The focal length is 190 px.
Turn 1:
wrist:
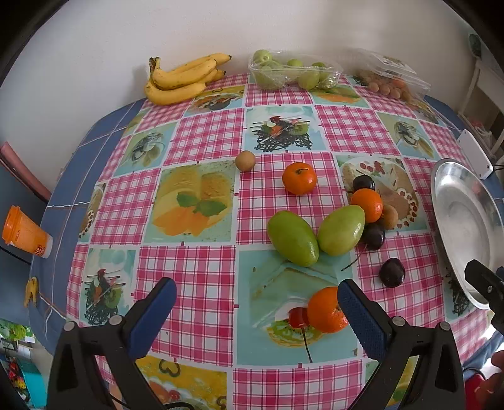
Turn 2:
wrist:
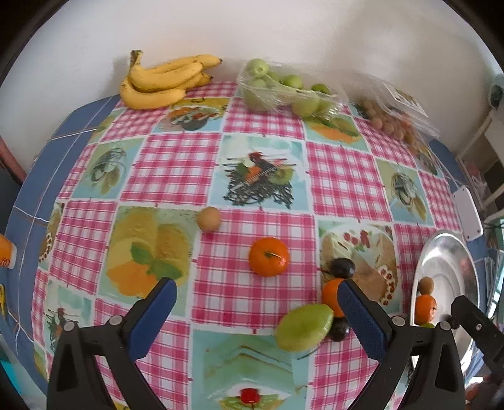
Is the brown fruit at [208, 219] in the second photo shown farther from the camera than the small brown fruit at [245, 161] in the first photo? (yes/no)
no

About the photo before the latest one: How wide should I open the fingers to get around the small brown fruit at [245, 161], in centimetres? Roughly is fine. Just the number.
3

